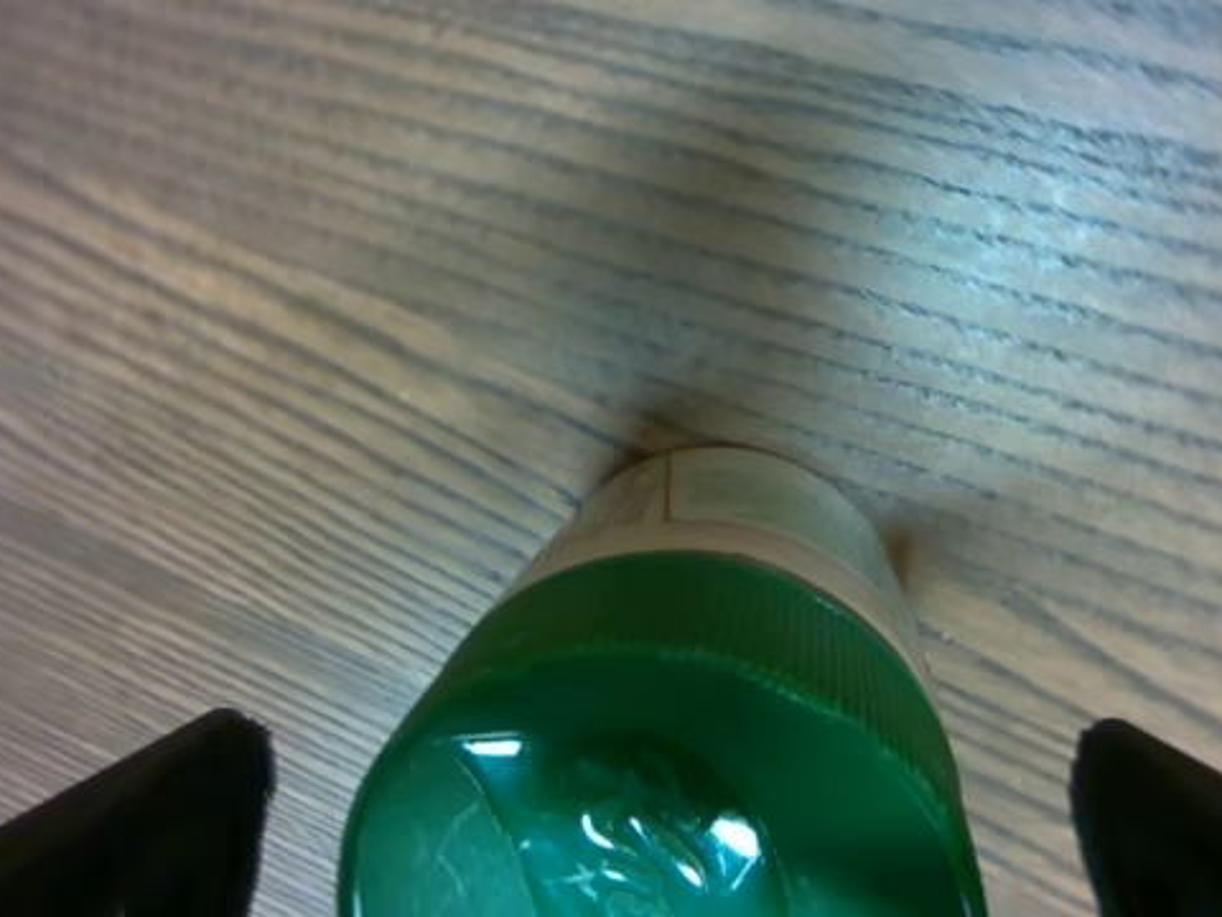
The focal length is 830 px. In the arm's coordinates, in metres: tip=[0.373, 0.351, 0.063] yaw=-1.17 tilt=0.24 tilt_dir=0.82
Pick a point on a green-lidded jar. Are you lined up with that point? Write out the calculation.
Green-lidded jar: at (670, 747)
Where the gripper would land: (685, 757)
Error right in the picture ≈ 0.001 m
Error up in the picture ≈ 0.013 m
Picture right, in the arm's axes = (cos(yaw), sin(yaw)) = (cos(-1.17), sin(-1.17)) = (0.390, -0.921)
Picture up, in the arm's axes = (-sin(yaw), cos(yaw)) = (0.921, 0.390)
Move = error right * picture right + error up * picture up = 0.001 * (0.390, -0.921) + 0.013 * (0.921, 0.390) = (0.012, 0.004) m
Target = tip + move = (0.373, 0.351) + (0.012, 0.004) = (0.385, 0.355) m
Length of the move = sqrt(0.012^2 + 0.004^2) = 0.013 m
Lined up (within 0.02 m)? 0.013 < 0.02, so yes
